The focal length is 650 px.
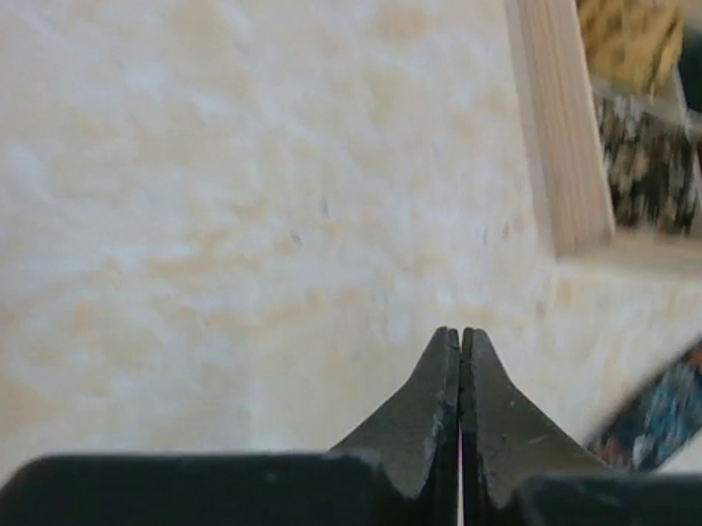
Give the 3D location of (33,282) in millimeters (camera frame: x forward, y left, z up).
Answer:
(281, 124, -8)

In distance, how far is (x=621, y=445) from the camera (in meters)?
0.39

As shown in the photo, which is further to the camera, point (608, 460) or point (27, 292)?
point (608, 460)

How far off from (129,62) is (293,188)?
0.10 m

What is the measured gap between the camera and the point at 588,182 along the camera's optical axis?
1.327 feet

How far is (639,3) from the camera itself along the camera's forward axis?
0.45 m

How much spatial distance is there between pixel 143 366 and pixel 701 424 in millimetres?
370

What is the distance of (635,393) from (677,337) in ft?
0.24

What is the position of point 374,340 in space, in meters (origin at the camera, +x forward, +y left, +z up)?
(0.343, -0.013, -0.041)

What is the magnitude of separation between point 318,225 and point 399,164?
0.07 m

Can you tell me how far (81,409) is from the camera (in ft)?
0.90

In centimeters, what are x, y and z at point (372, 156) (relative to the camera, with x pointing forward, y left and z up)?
(37.8, -1.4, 6.1)

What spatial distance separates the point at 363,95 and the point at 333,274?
11.6 cm

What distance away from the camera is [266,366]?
31.4 cm

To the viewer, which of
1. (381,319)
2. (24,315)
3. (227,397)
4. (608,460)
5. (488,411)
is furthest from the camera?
(608,460)

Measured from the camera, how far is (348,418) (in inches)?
12.77

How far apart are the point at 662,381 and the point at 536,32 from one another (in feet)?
0.88

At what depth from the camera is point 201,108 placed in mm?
337

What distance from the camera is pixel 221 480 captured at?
36 millimetres

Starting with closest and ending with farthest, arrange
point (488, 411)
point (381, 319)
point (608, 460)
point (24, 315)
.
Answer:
point (488, 411) < point (24, 315) < point (381, 319) < point (608, 460)

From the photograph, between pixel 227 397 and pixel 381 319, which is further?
pixel 381 319

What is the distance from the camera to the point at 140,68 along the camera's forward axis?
32.9 centimetres

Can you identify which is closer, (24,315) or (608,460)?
(24,315)
